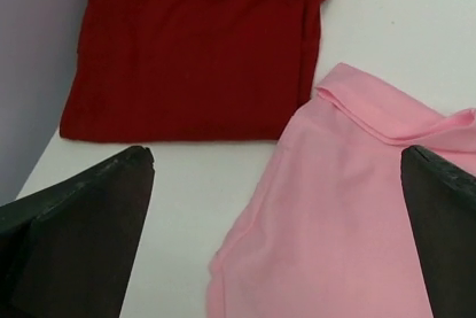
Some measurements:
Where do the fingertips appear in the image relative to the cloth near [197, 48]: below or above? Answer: below
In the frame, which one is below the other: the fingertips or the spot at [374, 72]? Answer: the fingertips
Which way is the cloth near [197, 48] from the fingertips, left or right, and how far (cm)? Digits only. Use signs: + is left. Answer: 8.5
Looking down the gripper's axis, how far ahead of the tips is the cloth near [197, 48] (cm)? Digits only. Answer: 22.9
